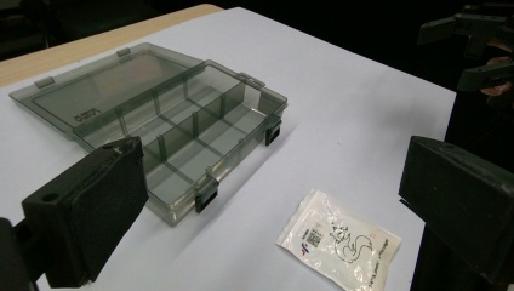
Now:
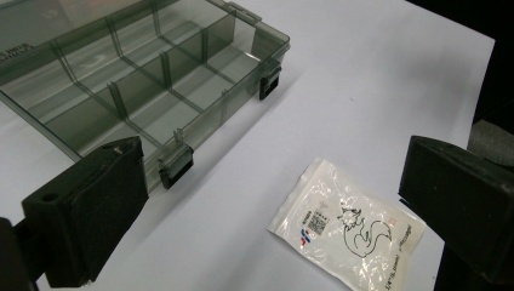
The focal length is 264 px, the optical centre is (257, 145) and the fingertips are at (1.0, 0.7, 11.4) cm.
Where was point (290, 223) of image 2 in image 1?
[292, 238]
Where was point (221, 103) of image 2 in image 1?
[238, 148]
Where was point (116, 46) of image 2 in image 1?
[157, 108]
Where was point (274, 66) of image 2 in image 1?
[276, 119]
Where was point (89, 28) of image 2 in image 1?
[141, 96]
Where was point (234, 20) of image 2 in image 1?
[244, 86]
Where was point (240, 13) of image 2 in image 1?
[249, 81]
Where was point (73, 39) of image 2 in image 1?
[130, 104]
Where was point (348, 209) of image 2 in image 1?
[337, 227]
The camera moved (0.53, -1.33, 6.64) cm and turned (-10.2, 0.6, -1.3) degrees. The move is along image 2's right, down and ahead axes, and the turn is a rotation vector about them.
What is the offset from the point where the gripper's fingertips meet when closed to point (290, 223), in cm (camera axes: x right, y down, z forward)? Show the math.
Same point in image 1: (292, 238)
Lens distortion: small
With the camera's turn undone = (292, 238) rotated by (10.2, -0.6, 1.3) degrees = (286, 188)
Shift in y = 188 − 223 = -35 px
Pixels from centre = 188 − 145 = 43 px
Depth = (focal length × move down − pixels from centre × move ahead) / shift = (264 × (-1.33) − 43 × 6.64) / (-35) = (-351.12 − 285.52) / (-35) = -636.64 / (-35) = 18.2 cm
Right of the camera = (x − centre x) × depth / focal length = (290 − 257) × 18.2 / 264 = 2.3 cm
Down from the camera = (y − centre y) × depth / focal length = (223 − 145) × 18.2 / 264 = 5.4 cm
Offset = (right, down, depth) − fingertips = (2.3, 5.4, 18.2) − (1.0, 0.7, 11.4) = (1.3, 4.7, 6.8) cm
Between the fingers? no
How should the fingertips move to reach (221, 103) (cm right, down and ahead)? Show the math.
Same point in image 1: (238, 148)
Lens distortion: small
With the camera's turn undone = (238, 148) rotated by (10.2, -0.6, 1.3) degrees = (235, 100)
Shift in x = 235 − 221 = 14 px
Pixels from centre = 235 − 257 = -22 px
Depth = (focal length × move right − pixels from centre × move ahead) / shift = (264 × 0.53 − (-22) × 6.64) / 14 = (139.92 − (-146.08)) / 14 = 286 / 14 = 20.4 cm
Right of the camera = (x − centre x) × depth / focal length = (221 − 257) × 20.4 / 264 = -2.8 cm
Down from the camera = (y − centre y) × depth / focal length = (103 − 145) × 20.4 / 264 = -3.2 cm
Offset = (right, down, depth) − fingertips = (-2.8, -3.2, 20.4) − (1.0, 0.7, 11.4) = (-3.8, -3.9, 9.0) cm
Between the fingers? no
